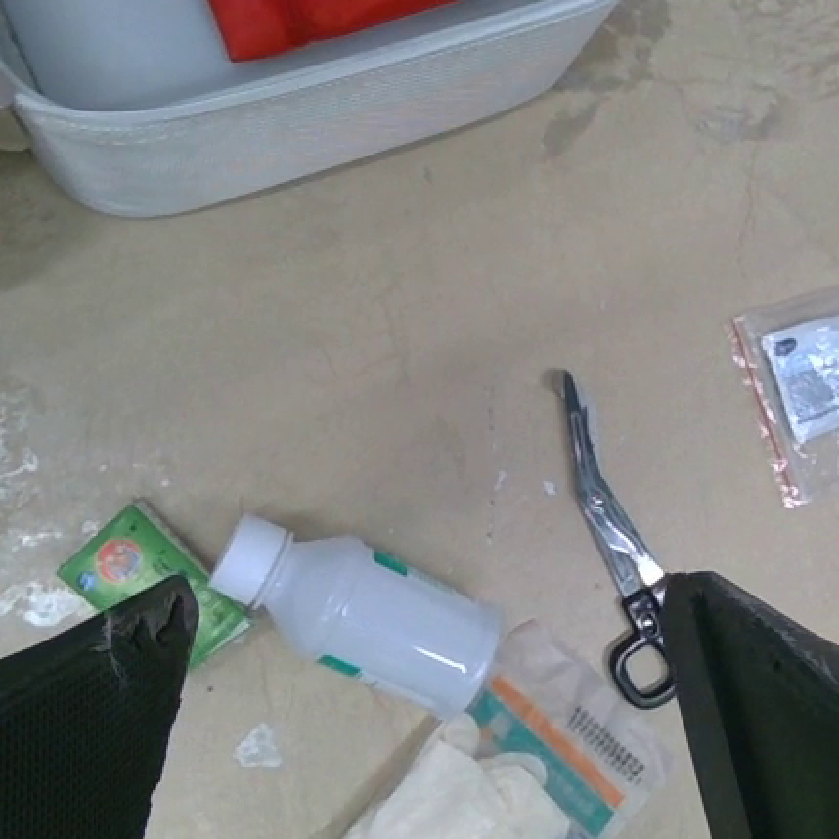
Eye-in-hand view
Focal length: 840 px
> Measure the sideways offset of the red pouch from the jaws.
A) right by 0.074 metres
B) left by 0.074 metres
B
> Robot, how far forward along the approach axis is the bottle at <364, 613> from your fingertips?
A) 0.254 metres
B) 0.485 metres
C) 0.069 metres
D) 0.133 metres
C
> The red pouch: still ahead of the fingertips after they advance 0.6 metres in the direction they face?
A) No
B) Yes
A
